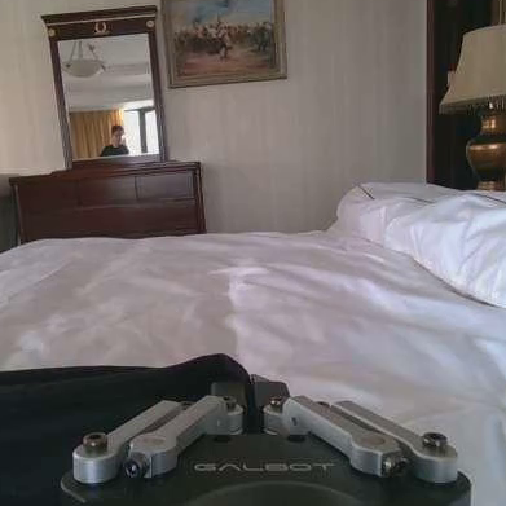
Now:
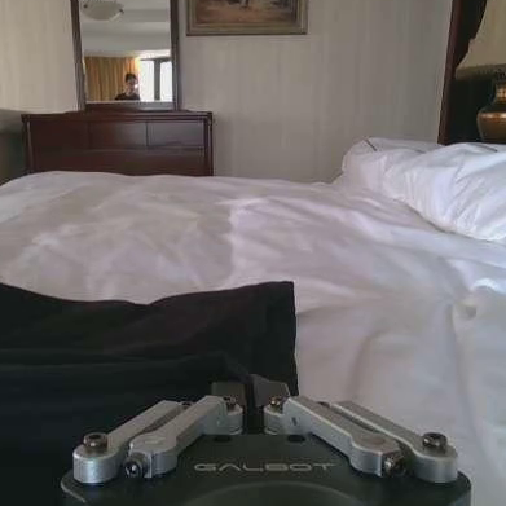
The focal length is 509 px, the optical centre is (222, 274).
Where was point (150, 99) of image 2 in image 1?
[137, 150]
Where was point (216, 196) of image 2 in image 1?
[212, 262]
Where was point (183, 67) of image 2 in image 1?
[167, 120]
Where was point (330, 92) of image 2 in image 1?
[315, 133]
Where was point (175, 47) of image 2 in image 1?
[158, 100]
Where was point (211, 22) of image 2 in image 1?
[192, 74]
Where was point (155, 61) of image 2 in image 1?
[140, 111]
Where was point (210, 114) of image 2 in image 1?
[198, 164]
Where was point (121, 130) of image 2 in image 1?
[109, 186]
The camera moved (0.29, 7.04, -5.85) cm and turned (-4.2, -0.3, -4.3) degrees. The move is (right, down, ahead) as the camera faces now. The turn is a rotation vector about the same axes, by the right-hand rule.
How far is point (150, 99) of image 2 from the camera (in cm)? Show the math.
Match in image 1: (137, 150)
Lens distortion: small
Without the rotation = (137, 150) rotated by (4.2, 0.3, 4.3) degrees = (149, 104)
Shift in y = 104 − 99 = 5 px, too small to triangulate
Depth ≈ 345.4 cm
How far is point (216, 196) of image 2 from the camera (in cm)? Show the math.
Match in image 1: (212, 262)
Lens distortion: small
Without the rotation = (212, 262) rotated by (4.2, 0.3, 4.3) degrees = (217, 224)
Shift in y = 224 − 196 = 28 px
Pixels from centre = 224 − 274 = -50 px
Depth = (focal length × move down − pixels from centre × move ahead) ÷ shift = (509 × 7.04 − (-50) × (-5.85)) ÷ 28 = (3583.36 − 292.5) ÷ 28 = 3290.86 ÷ 28 = 117.5 cm
